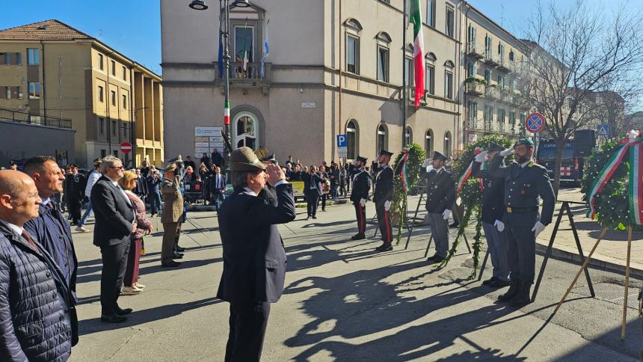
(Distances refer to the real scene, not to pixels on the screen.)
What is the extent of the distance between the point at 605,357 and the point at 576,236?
198 cm

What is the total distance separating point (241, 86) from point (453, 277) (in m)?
16.6

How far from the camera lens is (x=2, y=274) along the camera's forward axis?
83.7 inches

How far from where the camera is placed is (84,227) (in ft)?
38.9

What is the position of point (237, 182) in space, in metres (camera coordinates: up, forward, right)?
(-0.01, 3.30, -0.66)

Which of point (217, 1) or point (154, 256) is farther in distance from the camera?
point (217, 1)

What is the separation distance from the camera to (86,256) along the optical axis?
27.3ft

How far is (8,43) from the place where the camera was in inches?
1613

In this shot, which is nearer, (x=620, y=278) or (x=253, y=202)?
(x=253, y=202)

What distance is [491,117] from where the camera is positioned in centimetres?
4181

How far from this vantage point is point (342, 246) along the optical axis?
9070mm

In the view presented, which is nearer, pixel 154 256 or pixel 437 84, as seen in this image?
pixel 154 256

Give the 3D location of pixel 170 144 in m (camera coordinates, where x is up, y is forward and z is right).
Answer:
(1.79, 20.89, -7.47)

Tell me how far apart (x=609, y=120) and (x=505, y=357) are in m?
20.9

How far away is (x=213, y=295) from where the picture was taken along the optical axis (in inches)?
234

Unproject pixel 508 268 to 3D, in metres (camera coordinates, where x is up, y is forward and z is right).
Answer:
(-1.30, 6.30, 2.78)

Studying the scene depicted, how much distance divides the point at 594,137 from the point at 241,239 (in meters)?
30.4

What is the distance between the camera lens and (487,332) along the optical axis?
461 cm

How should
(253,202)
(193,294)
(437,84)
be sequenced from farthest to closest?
1. (437,84)
2. (193,294)
3. (253,202)

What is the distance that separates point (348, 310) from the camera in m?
5.27

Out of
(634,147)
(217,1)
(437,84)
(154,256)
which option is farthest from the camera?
(437,84)

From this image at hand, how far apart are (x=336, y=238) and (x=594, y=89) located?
1185cm

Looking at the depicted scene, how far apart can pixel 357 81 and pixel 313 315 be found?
20.5 meters
